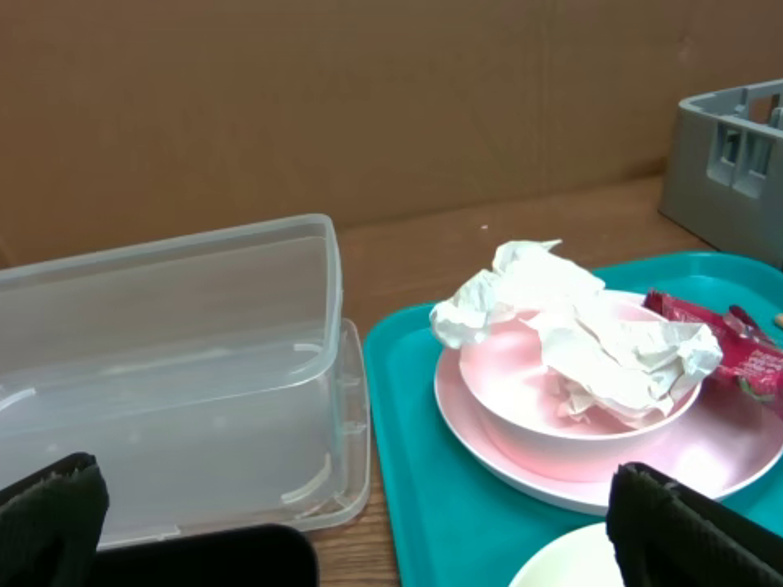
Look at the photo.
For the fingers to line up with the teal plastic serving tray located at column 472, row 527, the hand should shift 2 inches right.
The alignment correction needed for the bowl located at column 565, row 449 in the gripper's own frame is 4 inches right and 4 inches down.
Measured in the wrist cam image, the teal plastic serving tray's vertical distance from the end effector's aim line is 6 inches down.
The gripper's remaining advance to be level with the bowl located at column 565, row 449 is 4 inches.
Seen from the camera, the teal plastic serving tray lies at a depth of 10 inches.
